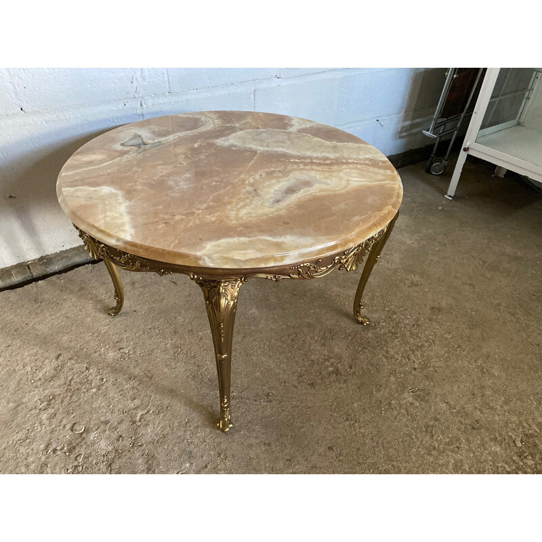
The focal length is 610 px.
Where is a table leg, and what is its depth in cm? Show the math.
Location: (221, 335)
Opposite edges: (220, 280), (225, 431)
Span in pixels = sqrt((225 - 220)^2 + (431 - 280)^2) = 151 px
Real span ≈ 30.8 cm
Depth = focal length * real span / span in pixels = 610 * 30.8 / 151 = 124.4 cm
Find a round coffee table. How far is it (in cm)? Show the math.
Location: (230, 206)
Opposite edges: (59, 200), (398, 211)
Span in pixels = sqrt((398 - 59)^2 + (211 - 200)^2) = 339 px
Real span ≈ 72.0 cm
Depth = focal length * real span / span in pixels = 610 * 72.0 / 339 = 129.6 cm
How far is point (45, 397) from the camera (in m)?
1.505
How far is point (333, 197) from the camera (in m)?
1.301
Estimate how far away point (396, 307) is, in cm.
181.2
